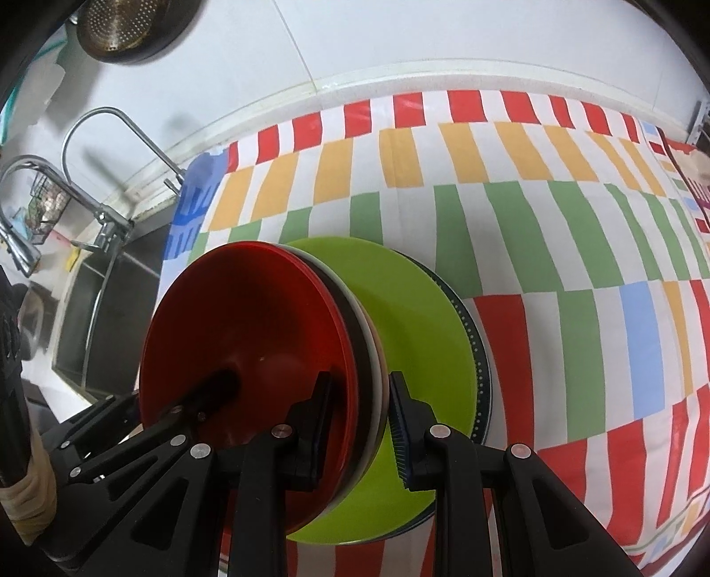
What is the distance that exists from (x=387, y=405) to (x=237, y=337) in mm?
90

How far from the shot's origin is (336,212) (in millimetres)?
219

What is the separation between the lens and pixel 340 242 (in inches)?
7.02

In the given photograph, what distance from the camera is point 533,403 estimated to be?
0.431 ft

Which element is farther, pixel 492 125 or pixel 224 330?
pixel 492 125

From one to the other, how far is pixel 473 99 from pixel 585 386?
30.2 centimetres

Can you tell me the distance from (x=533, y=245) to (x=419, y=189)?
0.332 ft

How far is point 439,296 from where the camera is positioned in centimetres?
14.9

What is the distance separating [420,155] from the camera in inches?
8.78

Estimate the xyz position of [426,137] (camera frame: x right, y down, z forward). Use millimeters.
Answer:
(67, -169, 232)

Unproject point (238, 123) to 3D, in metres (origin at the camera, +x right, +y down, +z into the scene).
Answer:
(-0.169, -0.256, 0.295)

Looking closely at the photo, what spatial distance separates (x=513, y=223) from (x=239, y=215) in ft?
0.84

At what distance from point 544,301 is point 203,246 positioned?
310 mm

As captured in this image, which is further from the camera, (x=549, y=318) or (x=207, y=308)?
(x=549, y=318)

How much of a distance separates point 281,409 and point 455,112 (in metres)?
0.32

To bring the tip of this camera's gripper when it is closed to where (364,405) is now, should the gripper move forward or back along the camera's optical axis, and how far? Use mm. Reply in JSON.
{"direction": "back", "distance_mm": 49}

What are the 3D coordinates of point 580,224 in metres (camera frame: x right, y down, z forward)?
(0.177, -0.065, 0.159)

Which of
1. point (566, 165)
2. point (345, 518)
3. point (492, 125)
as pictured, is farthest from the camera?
point (492, 125)

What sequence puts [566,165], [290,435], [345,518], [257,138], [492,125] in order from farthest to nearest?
[257,138]
[492,125]
[566,165]
[345,518]
[290,435]

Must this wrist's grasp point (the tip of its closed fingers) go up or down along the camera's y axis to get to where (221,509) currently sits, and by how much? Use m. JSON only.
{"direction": "down", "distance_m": 0.023}

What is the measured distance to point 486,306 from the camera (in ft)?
0.52

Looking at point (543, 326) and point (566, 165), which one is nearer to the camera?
point (543, 326)

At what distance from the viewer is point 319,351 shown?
0.13 m

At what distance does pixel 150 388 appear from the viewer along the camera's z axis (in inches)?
4.00

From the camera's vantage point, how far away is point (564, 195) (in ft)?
0.56

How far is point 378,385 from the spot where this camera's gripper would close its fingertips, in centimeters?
4.5

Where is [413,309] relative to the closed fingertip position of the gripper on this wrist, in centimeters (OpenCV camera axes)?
(2.9, -3.4, 2.3)
